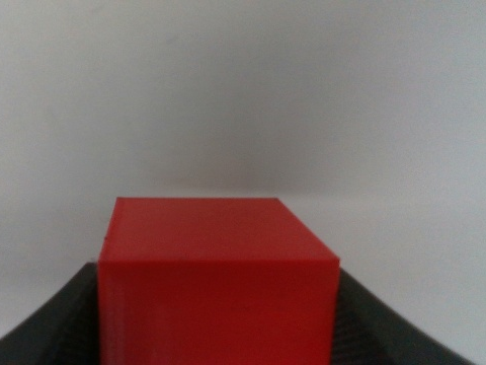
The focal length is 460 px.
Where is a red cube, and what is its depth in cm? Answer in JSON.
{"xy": [219, 272], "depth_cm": 9.7}
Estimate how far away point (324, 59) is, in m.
0.171
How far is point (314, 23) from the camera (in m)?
0.169
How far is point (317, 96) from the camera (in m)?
0.174
